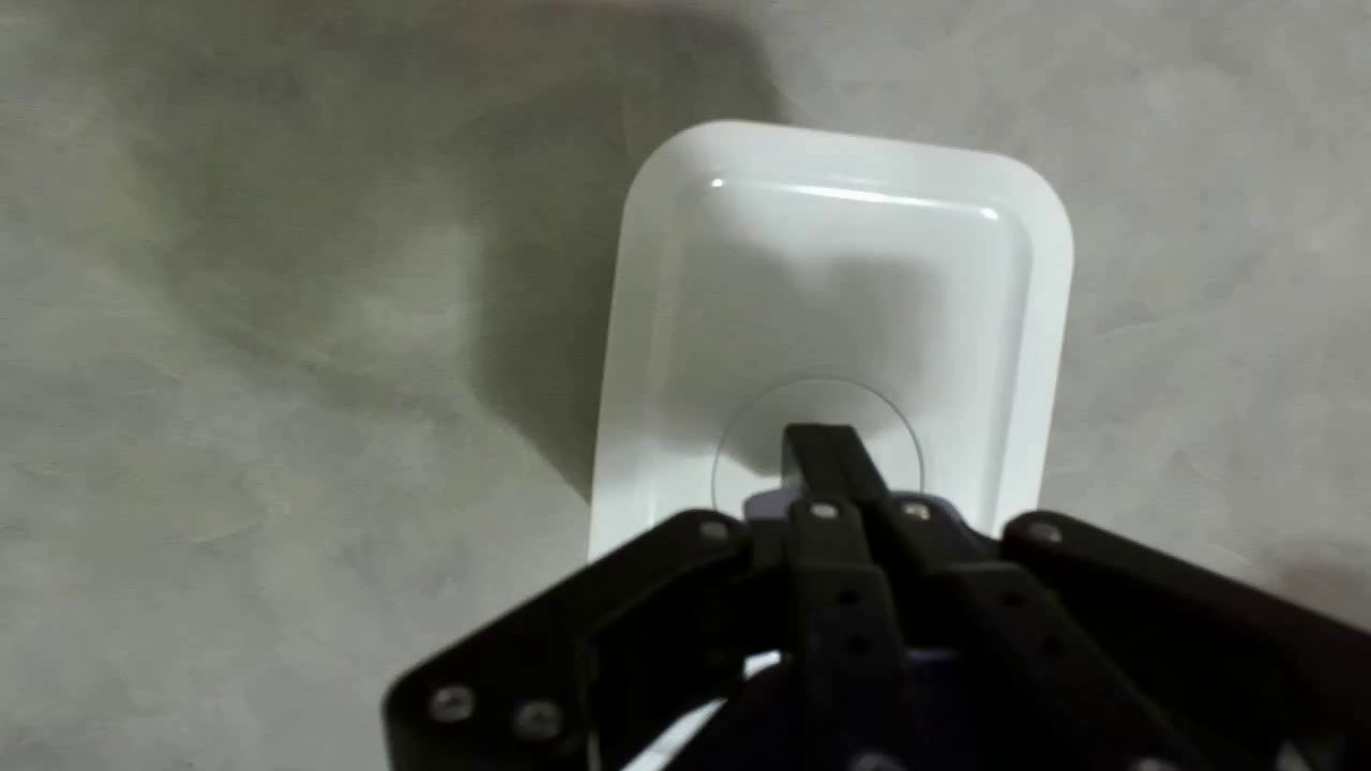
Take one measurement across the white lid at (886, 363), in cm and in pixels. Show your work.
Physical size ≈ 10.5 cm
Edges: (606, 334), (1057, 382)
Apparent size = √((1057 - 606)² + (382 - 334)²) = 454 px
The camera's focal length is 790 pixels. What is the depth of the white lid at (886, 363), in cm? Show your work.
Depth = focal length × physical size / apparent size = 790 × 10.5 / 454 = 18.3 cm
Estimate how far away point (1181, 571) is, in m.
0.111
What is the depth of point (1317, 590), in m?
0.384
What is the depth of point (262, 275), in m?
0.328
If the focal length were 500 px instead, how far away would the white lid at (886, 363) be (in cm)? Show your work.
Depth = focal length × physical size / apparent size = 500 × 10.5 / 454 = 11.6 cm
